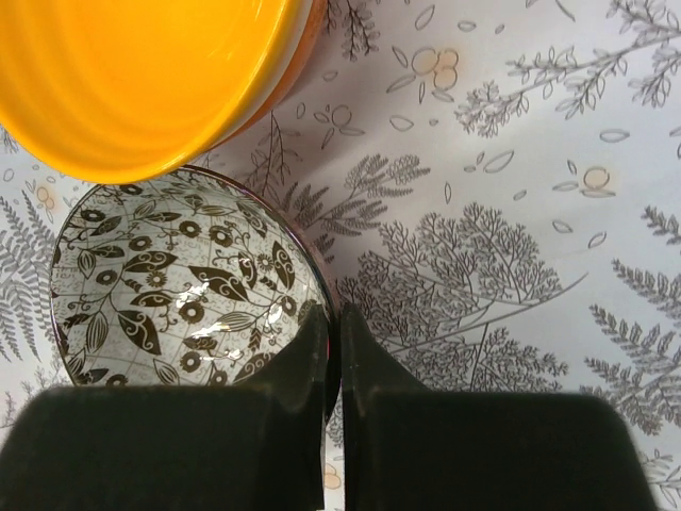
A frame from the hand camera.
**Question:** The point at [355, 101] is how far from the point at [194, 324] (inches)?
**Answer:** 4.7 inches

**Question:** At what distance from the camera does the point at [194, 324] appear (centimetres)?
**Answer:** 18.9 centimetres

